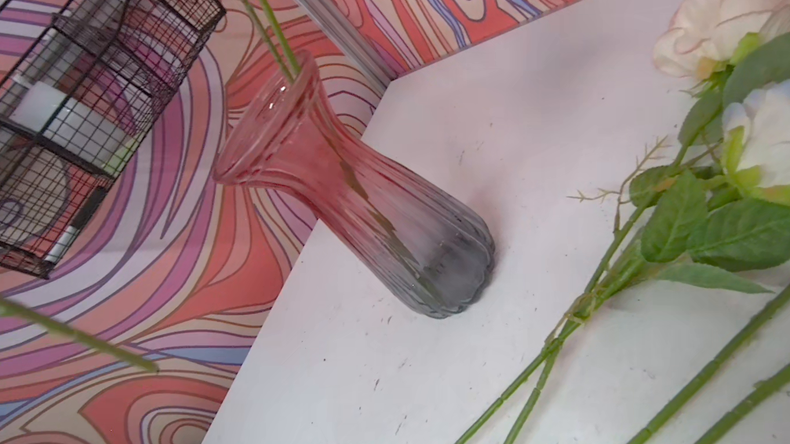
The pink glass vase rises 0.215 metres from the table.
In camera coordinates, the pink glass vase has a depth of 0.307 metres.
